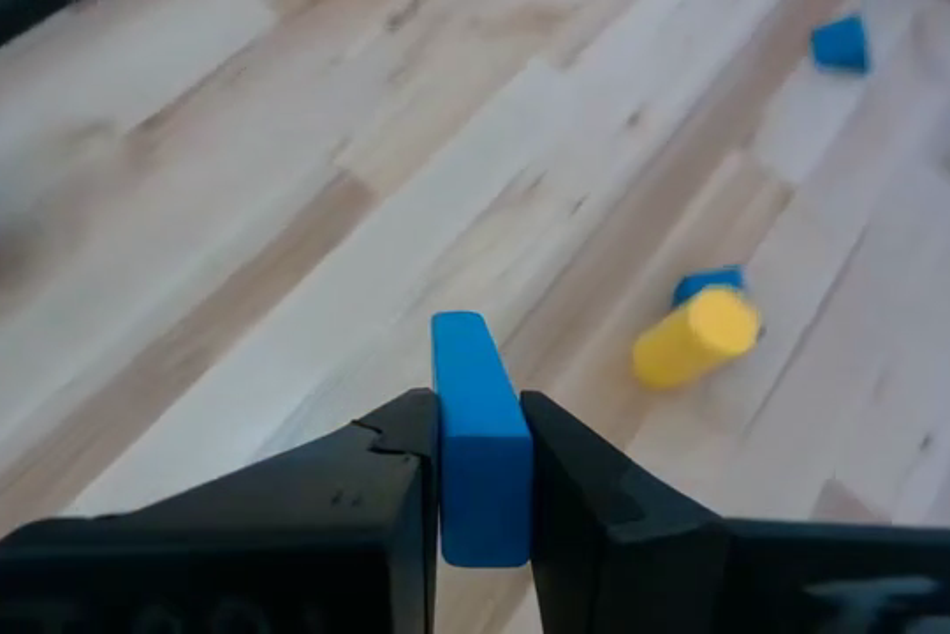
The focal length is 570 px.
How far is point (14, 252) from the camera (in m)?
0.28
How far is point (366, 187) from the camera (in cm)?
31.3
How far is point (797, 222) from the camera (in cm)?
33.3
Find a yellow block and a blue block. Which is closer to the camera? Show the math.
Yellow block: at (704, 335), depth: about 23.4 cm
Blue block: at (841, 53), depth: about 37.5 cm
Depths: 23.4 < 37.5
Closer to the camera: yellow block
